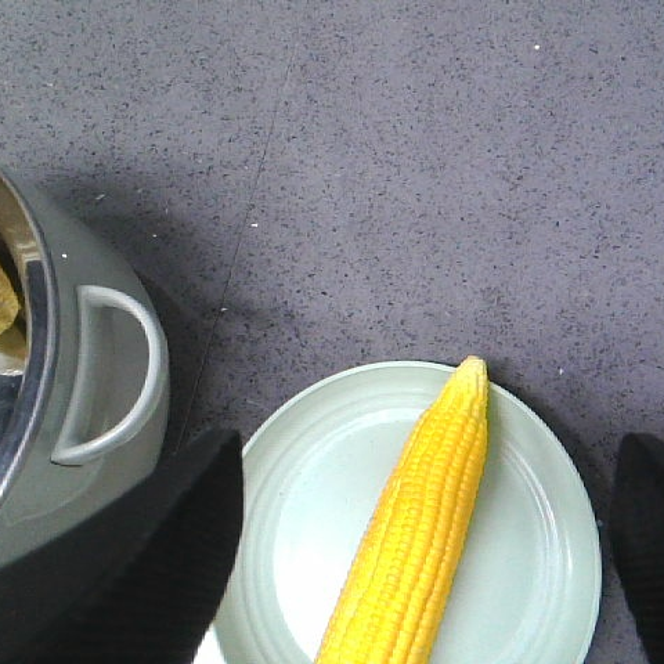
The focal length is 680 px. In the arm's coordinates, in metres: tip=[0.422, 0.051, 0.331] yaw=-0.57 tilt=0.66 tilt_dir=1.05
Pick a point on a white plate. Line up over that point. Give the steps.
White plate: at (524, 598)
Spot straight below the gripper: (441, 499)
Error right in the image: about 0.042 m
Error up in the image: about -0.048 m
Image right, in the arm's axes = (cos(yaw), sin(yaw)) = (cos(-0.57), sin(-0.57)) = (0.842, -0.540)
Image up, in the arm's axes = (-sin(yaw), cos(yaw)) = (0.540, 0.842)
Move = error right * image right + error up * image up = 0.042 * (0.842, -0.540) + (-0.048) * (0.540, 0.842) = (0.009, -0.063) m
Target = tip + move = (0.422, 0.051) + (0.009, -0.063) = (0.431, -0.012) m
Length of the move = sqrt(0.009^2 + (-0.063)^2) = 0.064 m
Lined up before moving (within 0.02 m)? 0.064 >= 0.02, so no
